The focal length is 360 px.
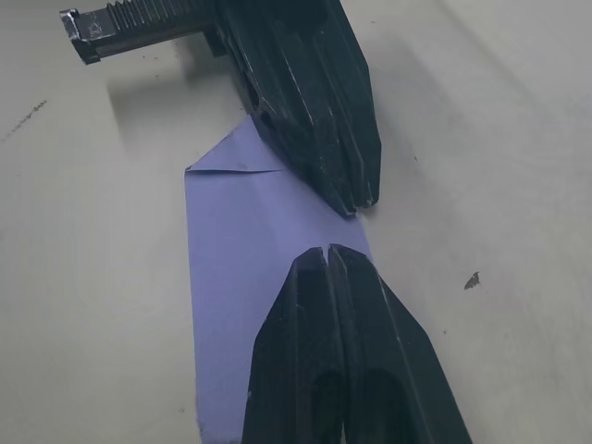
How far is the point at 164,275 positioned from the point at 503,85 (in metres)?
0.15

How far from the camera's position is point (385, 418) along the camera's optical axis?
0.190ft

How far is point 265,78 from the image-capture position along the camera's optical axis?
107 mm

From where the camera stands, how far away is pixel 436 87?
0.15m

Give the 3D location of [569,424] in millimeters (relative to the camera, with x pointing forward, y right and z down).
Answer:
(92, 70, 53)

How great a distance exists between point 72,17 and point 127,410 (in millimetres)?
112

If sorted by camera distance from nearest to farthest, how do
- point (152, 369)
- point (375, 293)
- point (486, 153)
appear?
point (375, 293) → point (152, 369) → point (486, 153)

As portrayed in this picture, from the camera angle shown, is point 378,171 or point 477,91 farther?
point 477,91

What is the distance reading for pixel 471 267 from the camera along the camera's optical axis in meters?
0.11

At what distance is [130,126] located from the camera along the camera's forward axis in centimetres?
13.1

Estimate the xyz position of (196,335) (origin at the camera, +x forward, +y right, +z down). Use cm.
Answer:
(9.4, -2.6, 3.0)

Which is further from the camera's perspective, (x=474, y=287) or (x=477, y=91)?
(x=477, y=91)

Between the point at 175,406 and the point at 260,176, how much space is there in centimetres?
6.7

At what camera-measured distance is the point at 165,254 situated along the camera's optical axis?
0.344 ft

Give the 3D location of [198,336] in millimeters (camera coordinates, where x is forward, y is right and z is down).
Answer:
(94, -25, 30)

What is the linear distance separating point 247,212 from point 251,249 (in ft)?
0.04

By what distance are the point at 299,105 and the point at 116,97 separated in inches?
3.01

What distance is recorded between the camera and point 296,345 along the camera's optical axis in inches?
2.46

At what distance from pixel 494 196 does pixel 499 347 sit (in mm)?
51

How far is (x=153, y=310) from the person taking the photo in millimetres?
100

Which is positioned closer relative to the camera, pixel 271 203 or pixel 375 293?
pixel 375 293

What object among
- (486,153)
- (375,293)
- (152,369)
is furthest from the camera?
(486,153)

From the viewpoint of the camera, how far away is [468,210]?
120mm
